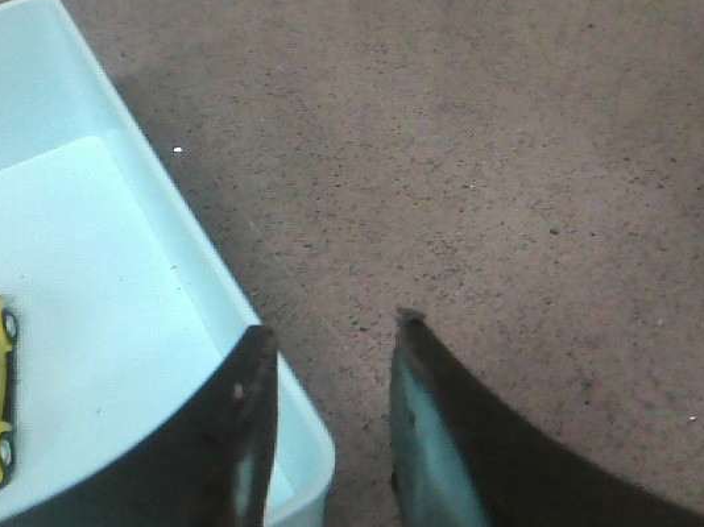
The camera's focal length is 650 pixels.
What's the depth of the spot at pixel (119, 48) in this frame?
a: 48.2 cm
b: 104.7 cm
a: 48.2 cm
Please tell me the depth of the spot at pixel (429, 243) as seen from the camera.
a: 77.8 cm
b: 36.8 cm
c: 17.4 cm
b: 36.8 cm
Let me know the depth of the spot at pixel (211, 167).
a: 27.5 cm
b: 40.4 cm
b: 40.4 cm
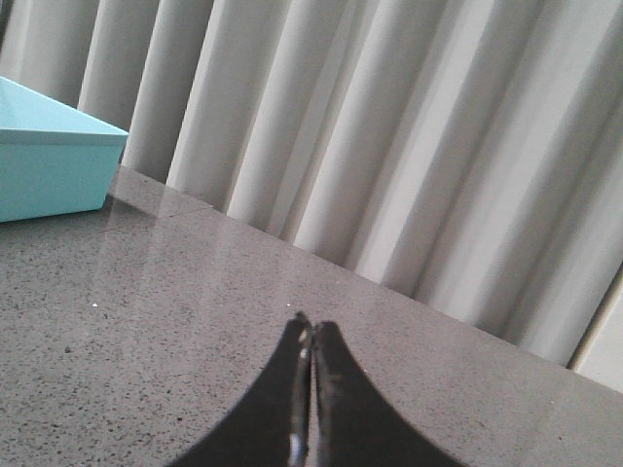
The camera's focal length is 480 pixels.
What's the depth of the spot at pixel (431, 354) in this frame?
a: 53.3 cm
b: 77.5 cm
a: 53.3 cm
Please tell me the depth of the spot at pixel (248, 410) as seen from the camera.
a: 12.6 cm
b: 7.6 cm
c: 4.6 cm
b: 7.6 cm
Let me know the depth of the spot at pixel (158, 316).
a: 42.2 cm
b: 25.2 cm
a: 42.2 cm
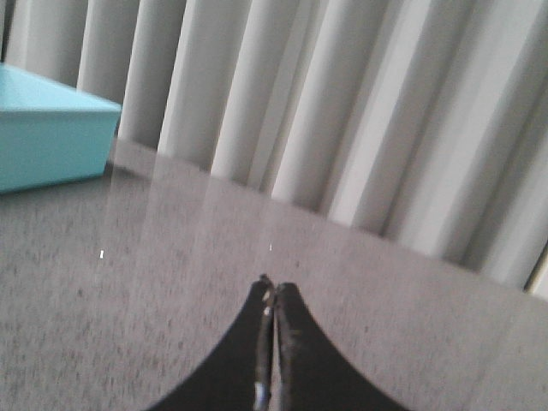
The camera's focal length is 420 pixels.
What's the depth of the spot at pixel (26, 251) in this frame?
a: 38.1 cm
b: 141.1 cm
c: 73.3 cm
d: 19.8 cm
a: 38.1 cm
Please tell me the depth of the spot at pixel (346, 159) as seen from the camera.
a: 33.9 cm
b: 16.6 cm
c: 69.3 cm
c: 69.3 cm
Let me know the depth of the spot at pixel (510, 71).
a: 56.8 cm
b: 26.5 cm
a: 56.8 cm
